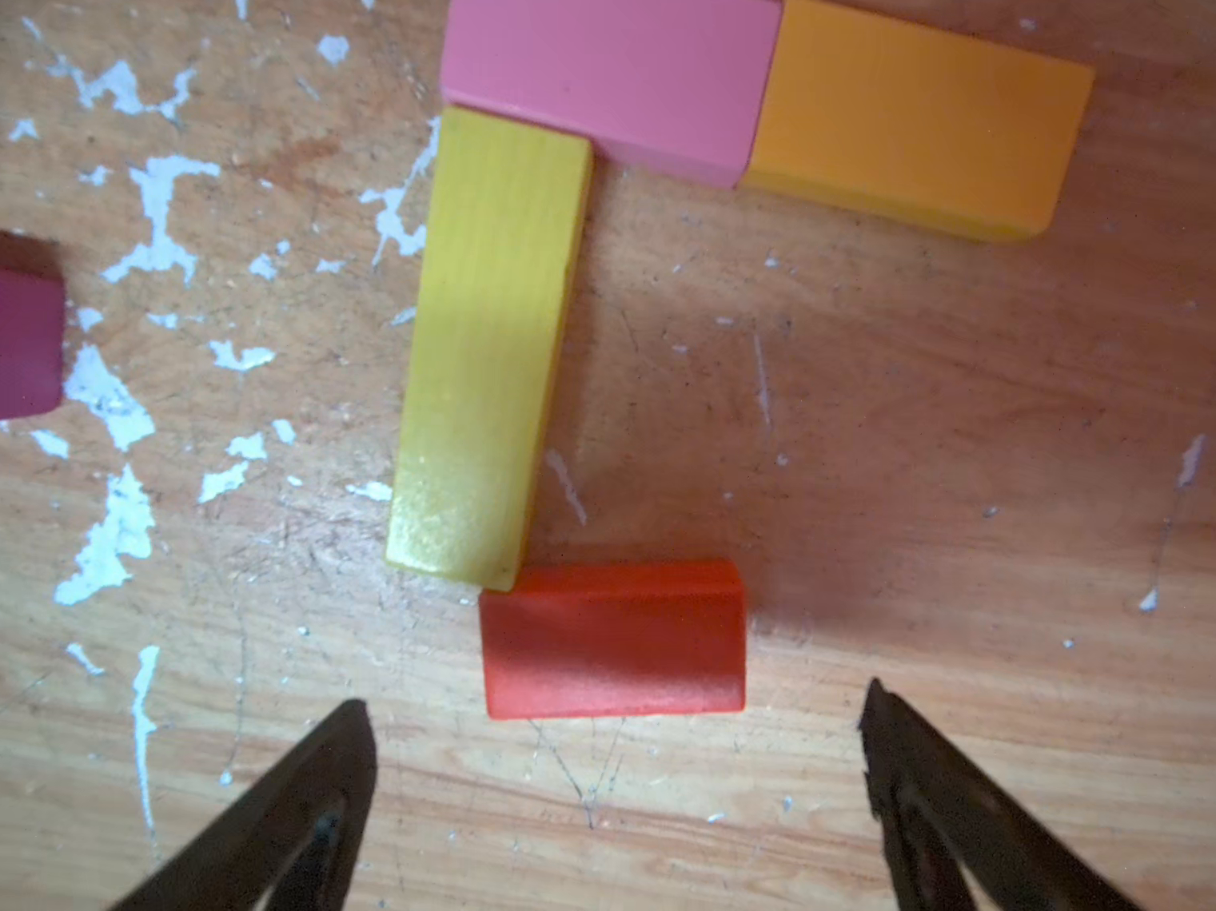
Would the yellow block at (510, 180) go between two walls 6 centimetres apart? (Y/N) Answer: Y.
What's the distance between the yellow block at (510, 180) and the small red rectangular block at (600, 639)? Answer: About 9.2 centimetres.
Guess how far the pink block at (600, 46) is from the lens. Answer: About 10.3 centimetres.
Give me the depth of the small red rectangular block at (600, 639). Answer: About 11.8 centimetres.
